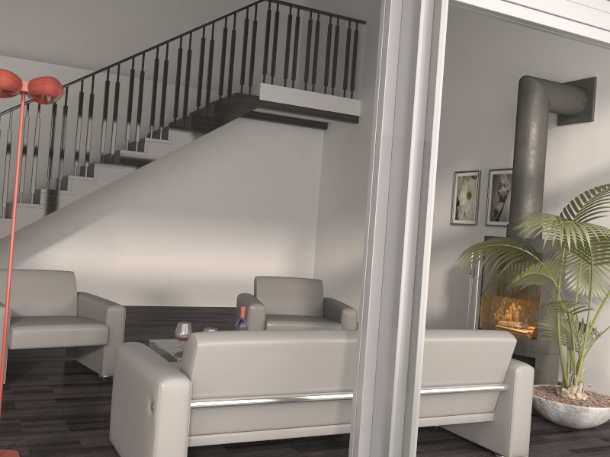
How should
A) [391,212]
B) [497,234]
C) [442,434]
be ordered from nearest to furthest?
[391,212] → [442,434] → [497,234]

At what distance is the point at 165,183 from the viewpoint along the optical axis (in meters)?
9.08

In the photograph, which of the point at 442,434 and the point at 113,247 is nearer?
the point at 442,434

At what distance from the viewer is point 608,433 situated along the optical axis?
442 centimetres

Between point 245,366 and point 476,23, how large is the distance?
556 centimetres

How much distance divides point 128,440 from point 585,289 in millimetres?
3918

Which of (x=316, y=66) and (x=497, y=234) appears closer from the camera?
(x=497, y=234)

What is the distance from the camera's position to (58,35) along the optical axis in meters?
9.33

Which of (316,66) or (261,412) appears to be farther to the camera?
(316,66)

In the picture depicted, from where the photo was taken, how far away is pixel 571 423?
4.40 metres

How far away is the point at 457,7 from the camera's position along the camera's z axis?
2846mm

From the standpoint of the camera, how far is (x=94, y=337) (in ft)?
15.4

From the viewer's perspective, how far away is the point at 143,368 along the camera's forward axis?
2.97m

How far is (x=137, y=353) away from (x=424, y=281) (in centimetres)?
141

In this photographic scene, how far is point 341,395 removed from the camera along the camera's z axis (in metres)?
3.19

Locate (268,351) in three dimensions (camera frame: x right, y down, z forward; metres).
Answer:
(-0.16, 0.54, 2.97)

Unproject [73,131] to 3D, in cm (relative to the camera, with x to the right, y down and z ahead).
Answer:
(-292, -123, 851)

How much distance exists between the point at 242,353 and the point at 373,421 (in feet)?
2.05

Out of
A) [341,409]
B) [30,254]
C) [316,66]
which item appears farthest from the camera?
[316,66]

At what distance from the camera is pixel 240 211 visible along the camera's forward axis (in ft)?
31.5

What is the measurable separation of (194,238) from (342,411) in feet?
20.7

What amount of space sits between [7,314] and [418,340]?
6.19 feet

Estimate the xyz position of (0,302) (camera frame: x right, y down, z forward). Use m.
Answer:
(-2.22, 0.54, 4.93)
